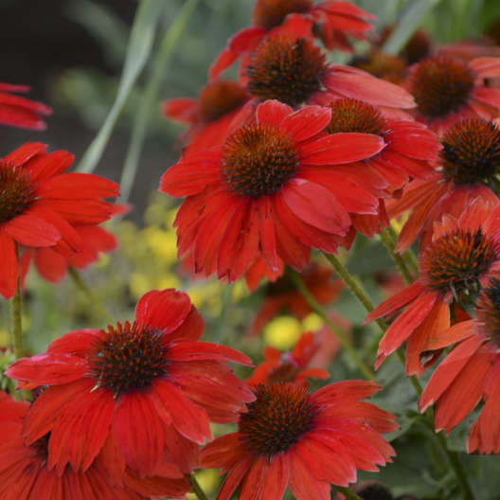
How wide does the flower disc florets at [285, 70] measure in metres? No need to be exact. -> 0.03
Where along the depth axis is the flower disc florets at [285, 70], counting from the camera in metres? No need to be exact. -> 0.50
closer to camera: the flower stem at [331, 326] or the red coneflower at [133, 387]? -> red coneflower
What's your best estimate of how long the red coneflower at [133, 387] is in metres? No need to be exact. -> 0.07
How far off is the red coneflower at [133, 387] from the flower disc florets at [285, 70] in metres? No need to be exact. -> 0.16
